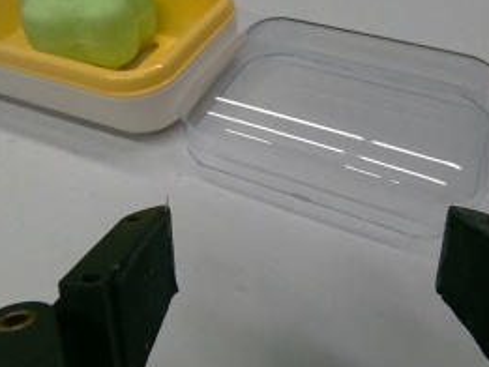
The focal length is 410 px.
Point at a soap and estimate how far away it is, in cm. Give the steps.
Position in the image: (90, 27)
Edge pixels: (25, 30), (154, 30)
Size in pixels = 154 - 25 = 129 px
True size ≈ 6.1 cm
Depth = focal length × true size / size in pixels = 410 × 6.1 / 129 = 19.4 cm
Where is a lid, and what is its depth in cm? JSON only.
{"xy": [345, 117], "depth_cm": 19.8}
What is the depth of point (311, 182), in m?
0.174
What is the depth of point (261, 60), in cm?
22.8
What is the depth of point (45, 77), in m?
0.177
